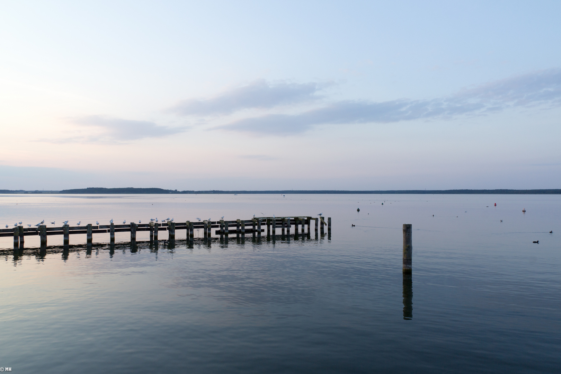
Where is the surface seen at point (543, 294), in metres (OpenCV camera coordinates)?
(12.22, 5.00, 16.33)

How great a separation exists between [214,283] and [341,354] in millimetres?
9438

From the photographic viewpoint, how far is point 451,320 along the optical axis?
43.0 ft

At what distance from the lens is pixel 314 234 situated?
4188cm

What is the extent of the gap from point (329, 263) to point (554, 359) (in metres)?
14.7

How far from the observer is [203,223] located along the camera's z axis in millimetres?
36906

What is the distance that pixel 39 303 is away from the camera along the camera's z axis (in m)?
14.8

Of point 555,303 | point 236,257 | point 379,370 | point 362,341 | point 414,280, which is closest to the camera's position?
point 379,370

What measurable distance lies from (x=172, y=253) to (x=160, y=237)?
466 inches

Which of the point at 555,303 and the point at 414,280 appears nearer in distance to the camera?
the point at 555,303

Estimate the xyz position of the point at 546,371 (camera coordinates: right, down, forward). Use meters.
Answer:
(7.15, 4.96, 9.44)

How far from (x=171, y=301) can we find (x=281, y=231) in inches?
1237

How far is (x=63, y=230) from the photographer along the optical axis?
29203 mm

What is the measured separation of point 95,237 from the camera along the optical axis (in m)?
37.4

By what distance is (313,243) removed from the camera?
3462 cm

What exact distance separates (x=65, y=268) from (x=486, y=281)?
24.6m

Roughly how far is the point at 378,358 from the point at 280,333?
10.8 feet

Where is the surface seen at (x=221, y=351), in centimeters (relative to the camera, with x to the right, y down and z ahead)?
(-178, 494, 1055)

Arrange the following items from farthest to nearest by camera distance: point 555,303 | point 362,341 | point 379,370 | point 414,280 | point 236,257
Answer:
point 236,257
point 414,280
point 555,303
point 362,341
point 379,370

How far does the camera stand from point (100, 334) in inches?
457

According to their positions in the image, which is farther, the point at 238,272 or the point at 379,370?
the point at 238,272

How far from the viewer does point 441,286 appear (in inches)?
704
